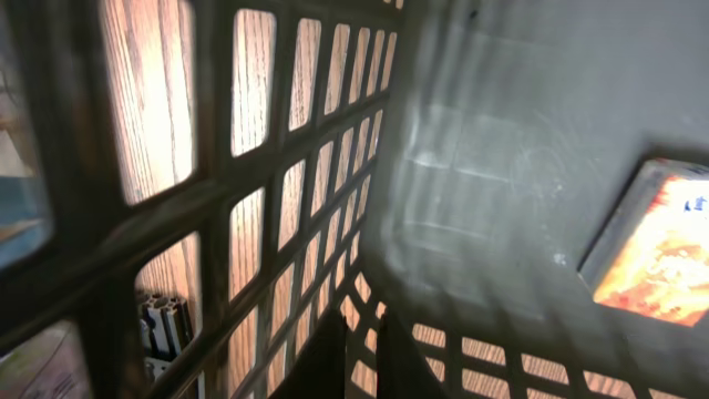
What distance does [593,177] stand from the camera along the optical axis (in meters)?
0.19

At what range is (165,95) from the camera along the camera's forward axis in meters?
0.26

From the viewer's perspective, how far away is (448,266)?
0.745ft

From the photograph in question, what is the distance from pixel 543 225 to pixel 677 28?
0.351 ft

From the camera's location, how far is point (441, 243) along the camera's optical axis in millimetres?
222

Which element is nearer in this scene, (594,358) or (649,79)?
(649,79)

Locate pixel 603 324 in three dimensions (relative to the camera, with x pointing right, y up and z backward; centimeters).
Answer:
(15.1, -7.6, -21.8)

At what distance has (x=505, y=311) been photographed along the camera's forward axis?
22.9 cm

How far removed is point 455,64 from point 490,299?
144 millimetres

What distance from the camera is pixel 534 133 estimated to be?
7.33 inches

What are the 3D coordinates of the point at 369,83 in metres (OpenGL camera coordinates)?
(0.005, 0.047, -0.146)

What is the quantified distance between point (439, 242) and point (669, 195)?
0.382 ft

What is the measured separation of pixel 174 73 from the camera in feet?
0.81

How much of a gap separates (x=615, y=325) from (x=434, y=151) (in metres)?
0.15

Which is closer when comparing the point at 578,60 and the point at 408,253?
the point at 578,60

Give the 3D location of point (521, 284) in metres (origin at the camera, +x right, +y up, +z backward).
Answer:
(0.102, -0.051, -0.220)

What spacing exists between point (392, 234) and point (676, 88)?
0.518ft

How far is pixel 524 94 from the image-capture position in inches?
7.09

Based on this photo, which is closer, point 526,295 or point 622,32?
point 622,32

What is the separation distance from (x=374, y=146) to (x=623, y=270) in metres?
0.16

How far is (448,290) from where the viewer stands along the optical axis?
0.23 metres
